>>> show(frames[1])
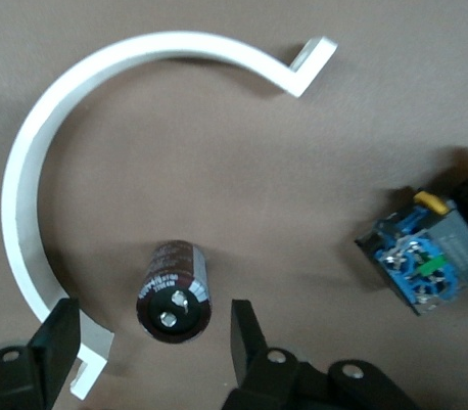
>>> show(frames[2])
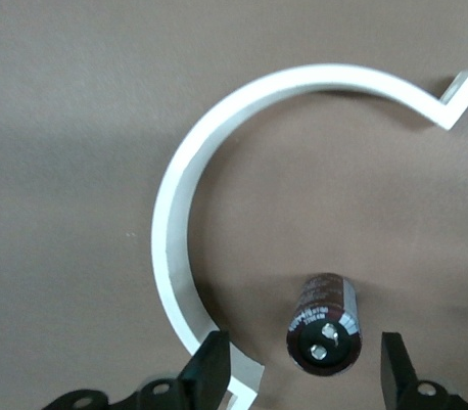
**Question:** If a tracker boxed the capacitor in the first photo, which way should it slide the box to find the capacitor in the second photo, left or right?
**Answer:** right

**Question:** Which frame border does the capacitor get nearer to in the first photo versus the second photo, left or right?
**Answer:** left

